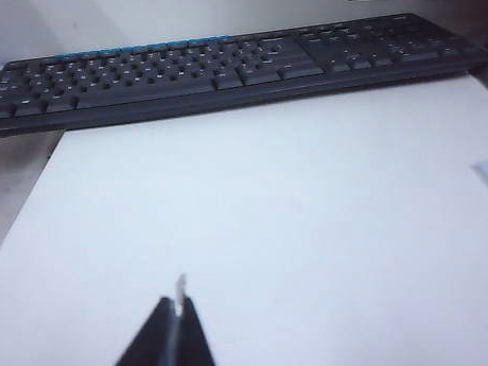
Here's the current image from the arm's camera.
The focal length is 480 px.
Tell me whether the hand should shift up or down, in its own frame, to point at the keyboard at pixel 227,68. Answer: Down.
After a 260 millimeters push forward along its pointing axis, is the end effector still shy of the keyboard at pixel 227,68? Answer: Yep.
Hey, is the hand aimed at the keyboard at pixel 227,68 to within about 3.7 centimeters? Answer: Nope.
